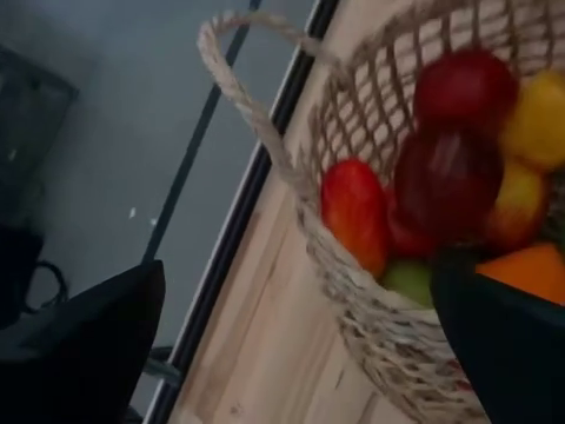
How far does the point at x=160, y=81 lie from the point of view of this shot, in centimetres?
~219.8 centimetres
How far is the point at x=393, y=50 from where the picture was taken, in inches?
~12.5 inches
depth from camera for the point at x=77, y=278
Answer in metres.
~2.057 metres
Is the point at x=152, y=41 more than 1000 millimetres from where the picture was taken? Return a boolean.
True
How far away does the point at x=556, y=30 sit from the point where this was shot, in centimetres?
~31.2 centimetres
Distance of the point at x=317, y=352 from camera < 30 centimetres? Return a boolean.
False
